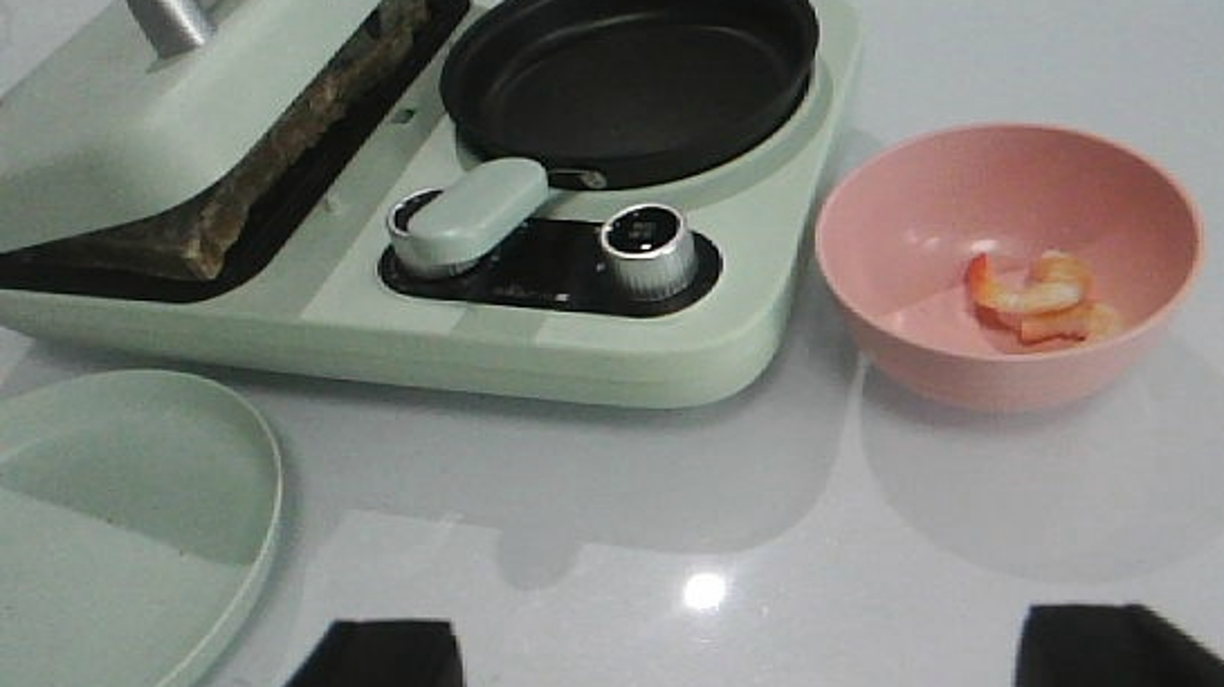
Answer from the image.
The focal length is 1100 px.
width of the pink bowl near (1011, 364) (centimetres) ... 12.5
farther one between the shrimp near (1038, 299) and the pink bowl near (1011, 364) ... shrimp
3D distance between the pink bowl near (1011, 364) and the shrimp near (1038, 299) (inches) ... 2.7
